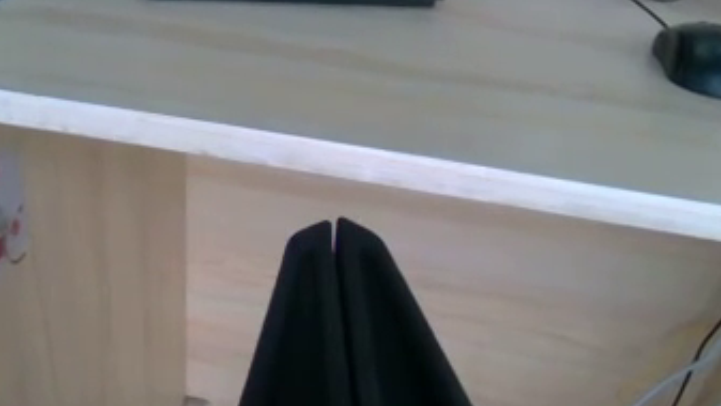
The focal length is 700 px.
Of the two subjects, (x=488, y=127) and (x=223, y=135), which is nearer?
(x=223, y=135)

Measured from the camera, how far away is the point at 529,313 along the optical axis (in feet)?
3.13

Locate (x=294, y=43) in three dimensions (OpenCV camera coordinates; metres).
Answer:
(-0.043, -0.095, 0.426)

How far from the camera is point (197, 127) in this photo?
292 millimetres

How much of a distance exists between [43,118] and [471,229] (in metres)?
0.66

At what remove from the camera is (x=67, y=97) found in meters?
0.29

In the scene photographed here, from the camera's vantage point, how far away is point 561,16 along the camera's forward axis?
573 mm

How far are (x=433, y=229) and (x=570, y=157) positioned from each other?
0.55 metres

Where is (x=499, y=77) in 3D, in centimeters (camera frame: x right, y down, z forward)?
(7.9, -7.3, 43.1)

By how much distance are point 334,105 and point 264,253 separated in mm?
606

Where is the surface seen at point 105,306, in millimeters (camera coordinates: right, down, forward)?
(-256, 103, 658)

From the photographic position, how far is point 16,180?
453mm

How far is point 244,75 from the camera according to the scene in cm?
35.8

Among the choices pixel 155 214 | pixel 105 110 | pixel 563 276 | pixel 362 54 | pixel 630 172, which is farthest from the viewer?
pixel 563 276

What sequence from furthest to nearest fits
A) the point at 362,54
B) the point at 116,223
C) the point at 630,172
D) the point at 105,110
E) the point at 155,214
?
1. the point at 155,214
2. the point at 116,223
3. the point at 362,54
4. the point at 630,172
5. the point at 105,110

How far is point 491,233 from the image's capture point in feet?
2.93

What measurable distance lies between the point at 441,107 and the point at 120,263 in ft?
1.44

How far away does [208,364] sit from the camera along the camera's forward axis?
3.418 feet

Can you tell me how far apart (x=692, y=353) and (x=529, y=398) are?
0.22 meters

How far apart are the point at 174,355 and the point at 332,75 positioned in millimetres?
694

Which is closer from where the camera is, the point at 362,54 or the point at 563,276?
the point at 362,54

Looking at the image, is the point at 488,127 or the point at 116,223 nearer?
the point at 488,127

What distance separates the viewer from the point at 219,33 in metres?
0.42
